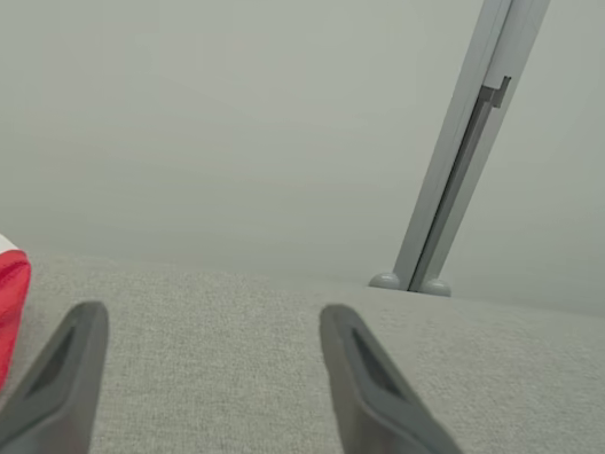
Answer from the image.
Operator: I want to know how far the spot at (157, 8) is from the camera.
Robot: 24 in.
Operator: What's the range from the camera to the spot at (83, 377)?
Robot: 3 in.
Operator: Guess how far the spot at (371, 184) is from the lens.
Robot: 28 in.
Operator: Estimate the distance from the camera to the spot at (505, 316).
Robot: 17 in.
Operator: I wonder if the spot at (382, 232) is further away from the camera than the spot at (262, 432). True or false?
Robot: True.
